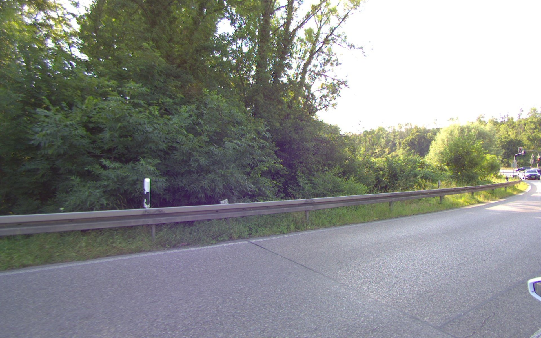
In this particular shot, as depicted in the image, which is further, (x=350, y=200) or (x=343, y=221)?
(x=350, y=200)

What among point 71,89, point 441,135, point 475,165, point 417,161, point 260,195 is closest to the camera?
point 71,89

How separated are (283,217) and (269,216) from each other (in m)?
0.37

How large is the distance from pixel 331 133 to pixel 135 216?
1665 cm

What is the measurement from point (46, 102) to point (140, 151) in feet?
9.20

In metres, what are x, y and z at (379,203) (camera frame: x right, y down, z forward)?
(3.75, 1.10, 9.70)

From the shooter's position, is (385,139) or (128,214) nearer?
(128,214)

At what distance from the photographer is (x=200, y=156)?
6917mm

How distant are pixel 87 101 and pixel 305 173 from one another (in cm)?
1224

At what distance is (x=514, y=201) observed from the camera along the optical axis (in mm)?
13334

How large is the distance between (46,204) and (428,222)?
9.80 metres

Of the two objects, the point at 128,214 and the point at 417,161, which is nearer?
the point at 128,214

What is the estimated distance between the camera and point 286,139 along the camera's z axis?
16.6 meters

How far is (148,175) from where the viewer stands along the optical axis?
5.78 meters

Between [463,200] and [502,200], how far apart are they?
2.42 metres

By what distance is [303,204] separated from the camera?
7614 mm

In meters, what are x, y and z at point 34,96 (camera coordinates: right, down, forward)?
(-6.06, -1.82, 7.05)

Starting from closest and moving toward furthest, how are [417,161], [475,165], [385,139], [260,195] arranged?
[260,195], [475,165], [385,139], [417,161]

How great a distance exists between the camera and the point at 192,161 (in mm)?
6869

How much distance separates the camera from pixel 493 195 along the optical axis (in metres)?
16.1

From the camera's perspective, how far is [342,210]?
8.70 m

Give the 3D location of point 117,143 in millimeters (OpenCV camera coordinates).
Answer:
(-4158, -718, 7463)

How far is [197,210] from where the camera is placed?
6000 mm
